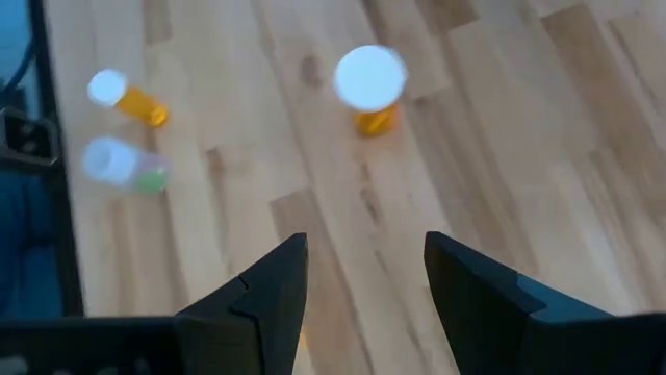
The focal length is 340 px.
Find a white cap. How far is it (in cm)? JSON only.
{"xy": [370, 71], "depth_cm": 22.1}
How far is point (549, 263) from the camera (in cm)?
24.6
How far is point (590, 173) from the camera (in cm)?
25.1
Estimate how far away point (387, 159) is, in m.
0.275
